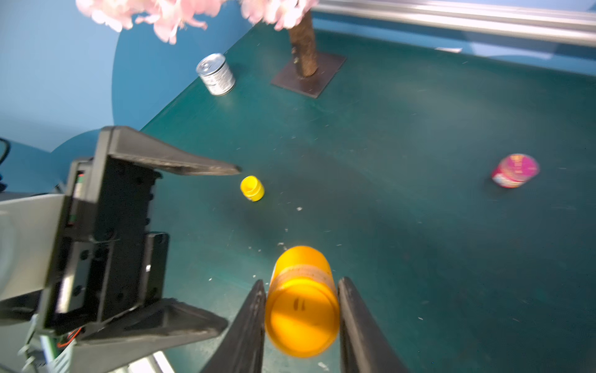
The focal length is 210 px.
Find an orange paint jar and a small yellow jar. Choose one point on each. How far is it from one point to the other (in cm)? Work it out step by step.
Orange paint jar: pixel (301, 318), depth ≈ 8.3 cm
Small yellow jar: pixel (252, 189), depth ≈ 36.2 cm
Gap in the image plane ≈ 8.6 cm
Depth gap = 36.2 - 8.3 = 27.9 cm
Total distance = √(gap in the image plane² + depth gap²) = √(8.6² + 27.9²) = 29.2 cm
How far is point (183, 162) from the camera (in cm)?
14.3
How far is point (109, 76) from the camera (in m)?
0.49
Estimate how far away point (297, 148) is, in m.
0.42
